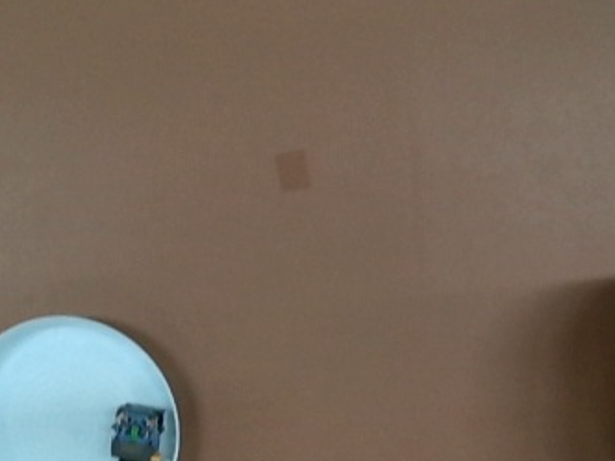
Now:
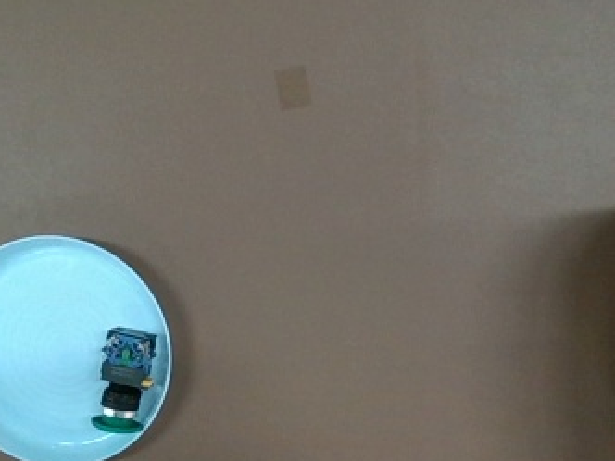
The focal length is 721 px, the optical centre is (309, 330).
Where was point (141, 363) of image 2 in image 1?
[150, 439]
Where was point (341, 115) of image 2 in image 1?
[340, 195]
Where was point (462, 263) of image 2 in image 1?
[461, 334]
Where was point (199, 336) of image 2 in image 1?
[206, 410]
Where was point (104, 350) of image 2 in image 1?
[114, 427]
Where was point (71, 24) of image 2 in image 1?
[79, 115]
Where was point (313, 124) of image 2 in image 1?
[313, 204]
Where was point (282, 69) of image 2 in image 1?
[282, 153]
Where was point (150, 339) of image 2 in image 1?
[159, 415]
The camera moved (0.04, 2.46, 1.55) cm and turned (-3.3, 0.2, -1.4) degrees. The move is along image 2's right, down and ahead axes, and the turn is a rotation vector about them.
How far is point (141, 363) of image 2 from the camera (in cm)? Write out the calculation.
Match in image 1: (150, 439)
Lens distortion: small
Without the rotation = (150, 439) rotated by (3.3, -0.2, 1.4) degrees = (146, 393)
Shift in y = 393 - 363 = 30 px
Pixels from centre = 393 - 330 = 63 px
Depth = (focal length * move down - pixels from centre * move ahead) / shift = (721 * 2.46 - 63 * 1.55) / 30 = (1773.66 - 97.65) / 30 = 1676.01 / 30 = 55.9 cm
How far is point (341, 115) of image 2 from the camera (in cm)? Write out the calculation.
Match in image 1: (340, 195)
Lens distortion: small
Without the rotation = (340, 195) rotated by (3.3, -0.2, 1.4) degrees = (342, 152)
Shift in y = 152 - 115 = 37 px
Pixels from centre = 152 - 330 = -178 px
Depth = (focal length * move down - pixels from centre * move ahead) / shift = (721 * 2.46 - (-178) * 1.55) / 37 = (1773.66 - (-275.9)) / 37 = 2049.56 / 37 = 55.4 cm
